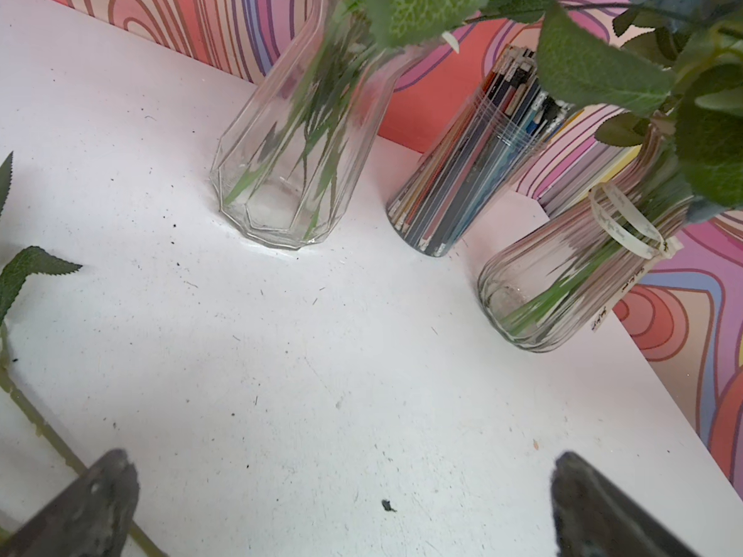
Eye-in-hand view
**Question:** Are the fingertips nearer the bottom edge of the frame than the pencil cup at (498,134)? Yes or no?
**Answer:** Yes.

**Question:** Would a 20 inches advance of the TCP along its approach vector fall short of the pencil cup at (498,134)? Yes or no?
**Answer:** No.

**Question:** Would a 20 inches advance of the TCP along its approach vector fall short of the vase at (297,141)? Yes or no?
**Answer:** No.

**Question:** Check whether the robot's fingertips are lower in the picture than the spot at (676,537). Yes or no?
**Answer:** No.

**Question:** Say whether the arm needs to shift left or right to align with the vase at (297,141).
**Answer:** Left.

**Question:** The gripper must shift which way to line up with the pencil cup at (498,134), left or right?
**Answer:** Right.

